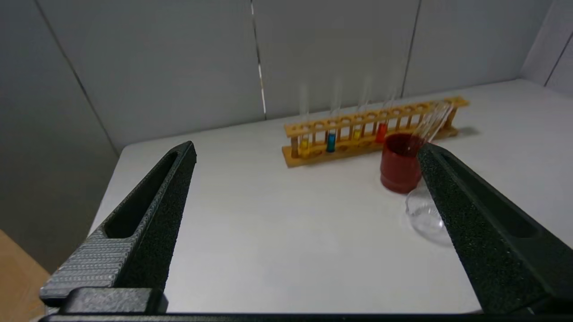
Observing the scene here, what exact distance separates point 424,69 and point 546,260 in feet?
2.763

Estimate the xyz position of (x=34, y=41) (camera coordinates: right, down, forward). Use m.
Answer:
(-0.508, -0.239, 0.584)

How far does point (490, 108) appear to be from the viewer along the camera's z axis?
718 millimetres

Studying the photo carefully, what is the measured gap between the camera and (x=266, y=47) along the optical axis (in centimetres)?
68.6

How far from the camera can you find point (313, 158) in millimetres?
621

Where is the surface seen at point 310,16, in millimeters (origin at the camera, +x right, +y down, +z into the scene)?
(62, -328, 661)

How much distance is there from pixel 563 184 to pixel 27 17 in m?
1.049

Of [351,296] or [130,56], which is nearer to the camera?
[351,296]

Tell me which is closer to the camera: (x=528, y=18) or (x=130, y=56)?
(x=130, y=56)

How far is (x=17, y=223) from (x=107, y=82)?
58.6 centimetres

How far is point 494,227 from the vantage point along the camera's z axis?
3.05 inches

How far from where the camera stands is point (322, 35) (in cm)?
69.1

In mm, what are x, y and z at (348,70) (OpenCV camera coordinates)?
(172, -232, 759)

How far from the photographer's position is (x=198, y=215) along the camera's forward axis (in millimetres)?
523

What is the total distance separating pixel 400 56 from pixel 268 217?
0.560 meters

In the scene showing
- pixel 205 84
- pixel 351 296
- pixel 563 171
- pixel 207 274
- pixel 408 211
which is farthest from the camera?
pixel 205 84

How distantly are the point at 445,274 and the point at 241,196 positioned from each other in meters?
0.354

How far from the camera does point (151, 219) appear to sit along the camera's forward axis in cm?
8.3

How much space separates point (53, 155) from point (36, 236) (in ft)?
1.184

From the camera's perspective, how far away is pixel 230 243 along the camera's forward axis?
1.548 ft

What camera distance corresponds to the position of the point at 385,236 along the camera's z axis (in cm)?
45.8

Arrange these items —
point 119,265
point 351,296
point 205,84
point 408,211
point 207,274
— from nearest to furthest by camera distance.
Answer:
point 119,265 → point 351,296 → point 207,274 → point 408,211 → point 205,84

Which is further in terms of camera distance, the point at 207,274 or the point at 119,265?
the point at 207,274
